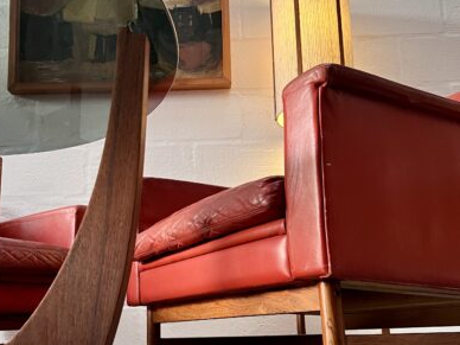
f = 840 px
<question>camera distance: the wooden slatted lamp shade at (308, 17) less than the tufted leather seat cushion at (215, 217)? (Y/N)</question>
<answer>N.</answer>
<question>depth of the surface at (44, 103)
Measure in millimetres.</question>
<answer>1644 mm.</answer>
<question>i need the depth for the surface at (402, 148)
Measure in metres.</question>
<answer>2.119 m.</answer>
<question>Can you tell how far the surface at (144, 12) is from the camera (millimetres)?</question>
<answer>1609 mm.</answer>
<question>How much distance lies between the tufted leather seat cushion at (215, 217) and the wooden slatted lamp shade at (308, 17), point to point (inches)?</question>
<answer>56.0 in.</answer>
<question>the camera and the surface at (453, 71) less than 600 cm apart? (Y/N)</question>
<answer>Y.</answer>
